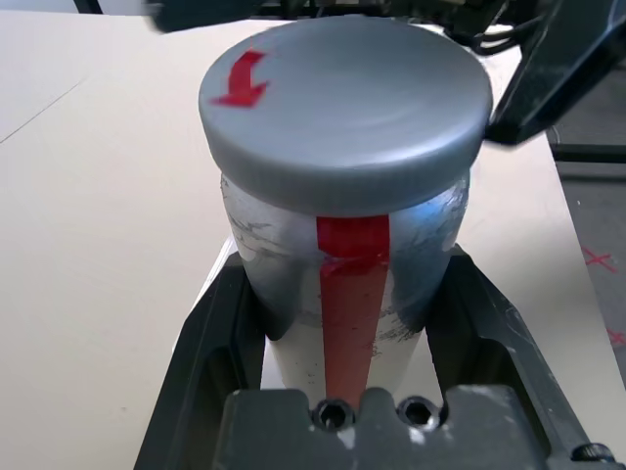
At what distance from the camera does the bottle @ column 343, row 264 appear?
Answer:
About 79 millimetres
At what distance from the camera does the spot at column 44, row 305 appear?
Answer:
About 276 millimetres
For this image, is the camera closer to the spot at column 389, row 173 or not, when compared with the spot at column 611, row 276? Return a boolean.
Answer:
True
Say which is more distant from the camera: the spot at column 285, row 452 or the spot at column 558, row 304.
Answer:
The spot at column 558, row 304
